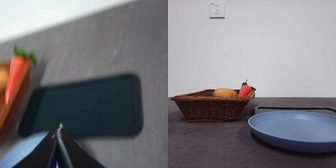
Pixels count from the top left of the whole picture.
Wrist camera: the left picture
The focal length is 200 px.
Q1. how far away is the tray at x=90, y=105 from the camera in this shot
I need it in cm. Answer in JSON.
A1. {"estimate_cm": 43.1}

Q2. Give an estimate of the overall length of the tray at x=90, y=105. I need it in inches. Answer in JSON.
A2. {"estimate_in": 10.6}

